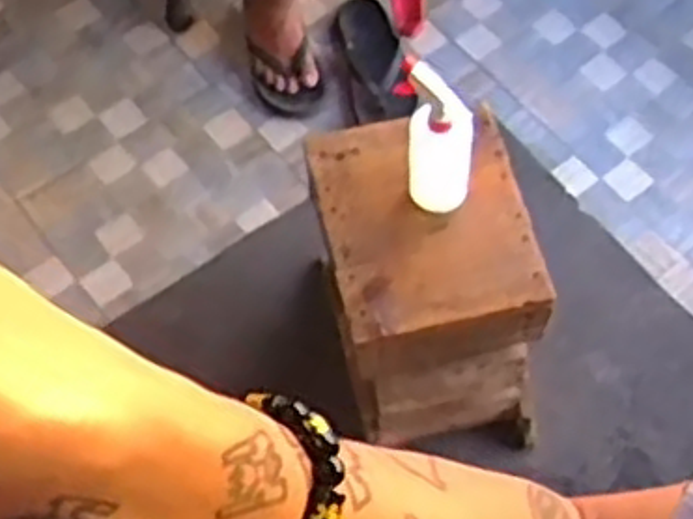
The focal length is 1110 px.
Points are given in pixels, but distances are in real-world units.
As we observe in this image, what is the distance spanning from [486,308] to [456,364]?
0.488ft

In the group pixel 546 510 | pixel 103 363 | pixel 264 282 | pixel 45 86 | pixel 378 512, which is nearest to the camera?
pixel 103 363

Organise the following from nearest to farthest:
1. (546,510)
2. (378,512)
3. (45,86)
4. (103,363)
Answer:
(103,363), (378,512), (546,510), (45,86)

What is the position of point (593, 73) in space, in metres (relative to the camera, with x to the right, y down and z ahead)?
(0.456, -0.344, 2.018)

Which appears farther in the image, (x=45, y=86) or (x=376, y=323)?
(x=45, y=86)

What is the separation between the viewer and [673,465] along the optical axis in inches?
60.55

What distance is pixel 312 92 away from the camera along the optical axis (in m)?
2.036

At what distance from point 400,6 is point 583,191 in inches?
19.01

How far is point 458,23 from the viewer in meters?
2.124

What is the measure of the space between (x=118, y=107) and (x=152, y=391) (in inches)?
74.99

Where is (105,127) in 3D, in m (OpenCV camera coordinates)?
(-0.435, -0.239, 2.052)

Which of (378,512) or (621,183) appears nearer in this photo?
(378,512)

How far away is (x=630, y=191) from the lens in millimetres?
1911

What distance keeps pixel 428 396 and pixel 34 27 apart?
1.169 m

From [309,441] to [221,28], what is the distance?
6.573 feet

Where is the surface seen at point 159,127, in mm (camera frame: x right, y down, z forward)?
(-339, -241, 2060)

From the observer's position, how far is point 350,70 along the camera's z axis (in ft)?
6.561

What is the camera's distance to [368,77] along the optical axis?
200.1 cm

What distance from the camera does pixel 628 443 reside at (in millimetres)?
1642

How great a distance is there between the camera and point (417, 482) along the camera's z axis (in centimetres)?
33.0

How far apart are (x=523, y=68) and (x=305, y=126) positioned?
422 mm

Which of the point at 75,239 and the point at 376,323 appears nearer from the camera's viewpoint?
the point at 376,323

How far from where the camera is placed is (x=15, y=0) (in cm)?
223.3
